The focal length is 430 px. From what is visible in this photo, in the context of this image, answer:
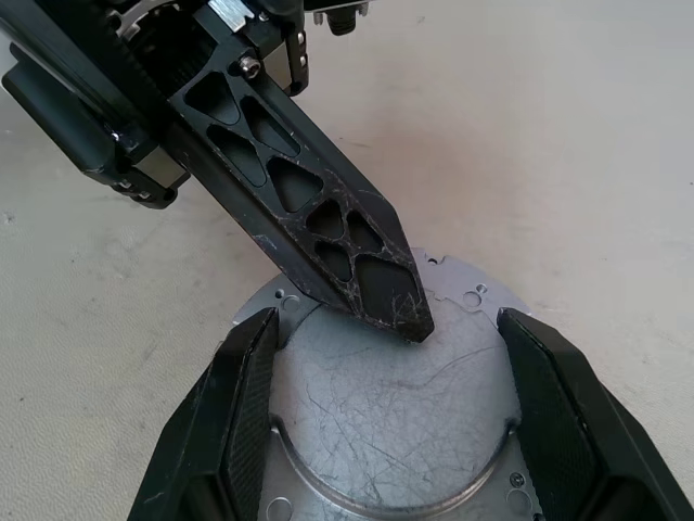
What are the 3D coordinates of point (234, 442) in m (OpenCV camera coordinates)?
(-0.017, 0.029, 0.067)

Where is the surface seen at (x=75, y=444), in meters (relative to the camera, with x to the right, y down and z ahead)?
(-0.072, 0.050, 0.114)

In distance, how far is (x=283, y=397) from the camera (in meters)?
0.095

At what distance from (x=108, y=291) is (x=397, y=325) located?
0.345 ft

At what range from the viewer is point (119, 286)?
5.79 inches

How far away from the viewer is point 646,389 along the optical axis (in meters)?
0.118

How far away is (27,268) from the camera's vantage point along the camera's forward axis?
0.488 feet

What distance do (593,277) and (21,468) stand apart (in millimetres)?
176

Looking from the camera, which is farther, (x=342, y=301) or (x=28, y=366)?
(x=28, y=366)

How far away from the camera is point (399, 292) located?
0.317 feet

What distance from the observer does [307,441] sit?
9.0 cm

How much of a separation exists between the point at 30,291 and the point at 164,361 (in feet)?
0.184

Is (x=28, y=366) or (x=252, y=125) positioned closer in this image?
(x=252, y=125)

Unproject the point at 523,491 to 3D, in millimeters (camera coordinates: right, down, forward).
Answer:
(35, 46, 82)

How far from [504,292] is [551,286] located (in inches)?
1.48

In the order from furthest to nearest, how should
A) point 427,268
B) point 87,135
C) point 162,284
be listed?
point 162,284 → point 427,268 → point 87,135

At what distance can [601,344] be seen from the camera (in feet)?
0.412

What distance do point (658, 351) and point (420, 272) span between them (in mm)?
78

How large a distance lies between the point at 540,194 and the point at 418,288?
0.304ft

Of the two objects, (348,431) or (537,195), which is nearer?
(348,431)

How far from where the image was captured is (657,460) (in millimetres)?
63

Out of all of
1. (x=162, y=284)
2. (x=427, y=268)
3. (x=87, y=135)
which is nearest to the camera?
(x=87, y=135)

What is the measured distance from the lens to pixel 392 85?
201 millimetres
